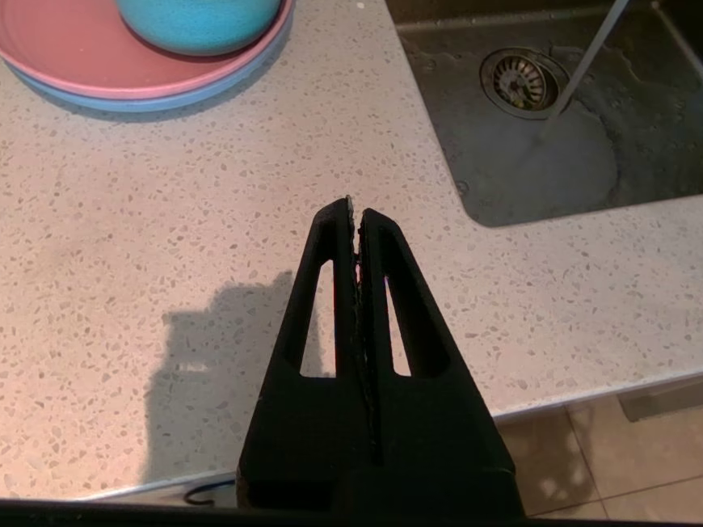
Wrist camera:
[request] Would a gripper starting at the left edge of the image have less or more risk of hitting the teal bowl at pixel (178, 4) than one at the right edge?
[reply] more
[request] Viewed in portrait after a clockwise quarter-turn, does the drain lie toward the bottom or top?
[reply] bottom
